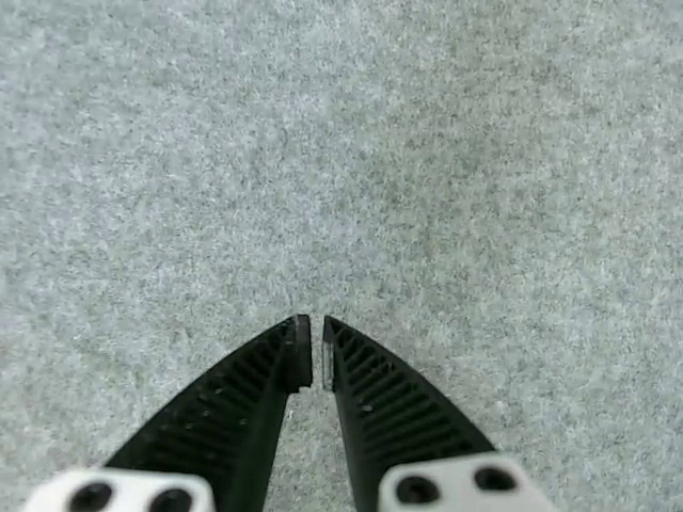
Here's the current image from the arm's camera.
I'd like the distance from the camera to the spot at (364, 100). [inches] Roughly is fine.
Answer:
That's 9 in.
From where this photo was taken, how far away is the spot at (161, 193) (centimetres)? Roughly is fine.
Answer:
Estimated at 21 cm.
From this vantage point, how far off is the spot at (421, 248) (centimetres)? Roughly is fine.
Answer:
24 cm, roughly.
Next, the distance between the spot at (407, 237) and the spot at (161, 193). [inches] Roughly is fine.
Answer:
~5 in
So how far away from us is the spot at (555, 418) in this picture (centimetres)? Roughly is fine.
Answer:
Estimated at 25 cm.
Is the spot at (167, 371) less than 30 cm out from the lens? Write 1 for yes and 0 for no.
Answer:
1
